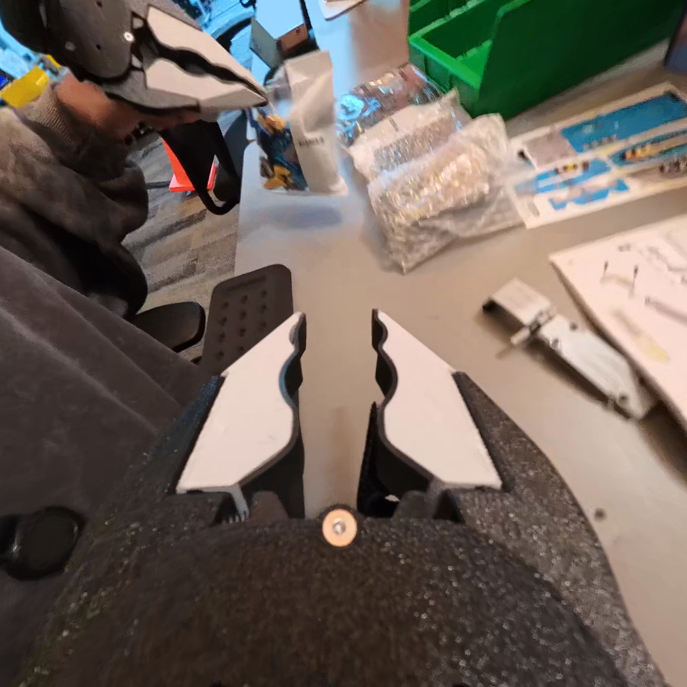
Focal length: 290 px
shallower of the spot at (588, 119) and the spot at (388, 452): The spot at (388, 452).
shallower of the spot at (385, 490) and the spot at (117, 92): The spot at (385, 490).
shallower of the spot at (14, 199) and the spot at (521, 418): The spot at (521, 418).
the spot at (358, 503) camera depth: 0.21 metres.
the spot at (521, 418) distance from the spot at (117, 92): 0.41 metres.
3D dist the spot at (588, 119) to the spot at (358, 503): 0.43 metres.
